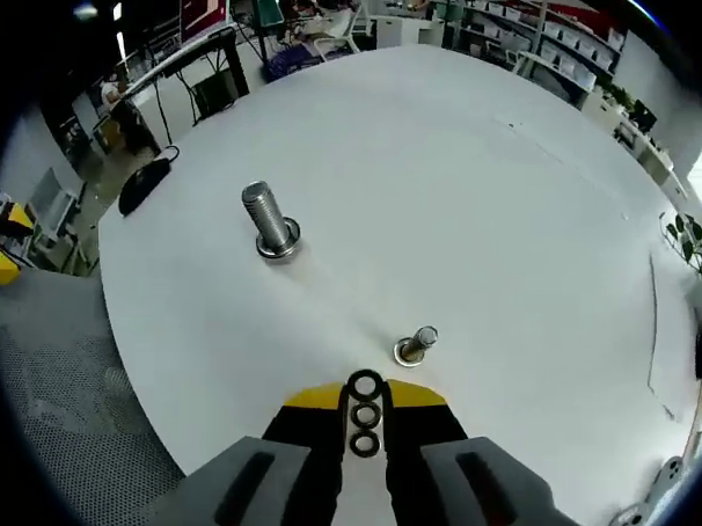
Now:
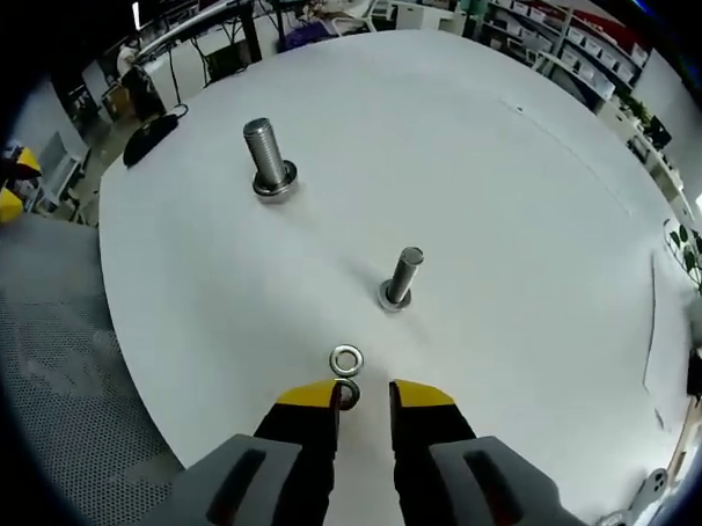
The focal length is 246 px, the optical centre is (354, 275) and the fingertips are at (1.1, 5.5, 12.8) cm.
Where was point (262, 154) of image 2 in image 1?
[263, 219]
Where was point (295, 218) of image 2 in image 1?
[302, 279]
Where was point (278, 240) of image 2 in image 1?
[287, 303]
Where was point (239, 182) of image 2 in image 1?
[240, 239]
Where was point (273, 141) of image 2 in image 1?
[274, 205]
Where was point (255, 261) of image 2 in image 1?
[267, 325]
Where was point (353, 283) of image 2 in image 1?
[367, 342]
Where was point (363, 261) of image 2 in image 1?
[374, 319]
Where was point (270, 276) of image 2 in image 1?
[284, 340]
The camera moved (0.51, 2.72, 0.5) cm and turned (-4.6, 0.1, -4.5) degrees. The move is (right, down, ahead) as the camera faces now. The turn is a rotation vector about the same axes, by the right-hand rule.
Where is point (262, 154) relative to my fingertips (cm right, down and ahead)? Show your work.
In image 1: (263, 219)
Lens distortion: too large to triangulate
Estimated depth ≈ 13.9 cm
Right of the camera ≈ -6.0 cm
Down from the camera ≈ -7.9 cm
From the fingertips = (right, down, depth) - fingertips = (-6.0, -7.9, 13.9) - (1.1, 5.5, 12.8) = (-7.1, -13.4, 1.1) cm
Between the fingers? no
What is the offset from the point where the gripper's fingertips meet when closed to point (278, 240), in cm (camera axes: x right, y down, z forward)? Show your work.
In image 1: (287, 303)
Lens distortion: small
Without the rotation = (287, 303) rotated by (4.6, -0.1, 4.5) degrees = (286, 278)
Parallax in y = 278 - 240 = 38 px
Pixels from centre = 278 - 275 = 3 px
Depth = (focal length * move down - pixels from centre * move ahead) / parallax = (246 * 2.72 - 3 * 0.5) / 38 = (669.12 - 1.5) / 38 = 667.62 / 38 = 17.6 cm
Right of the camera ≈ -5.6 cm
Down from the camera ≈ -2.6 cm
From the fingertips = (right, down, depth) - fingertips = (-5.6, -2.6, 17.6) - (1.1, 5.5, 12.8) = (-6.7, -8.1, 4.8) cm
Between the fingers? no
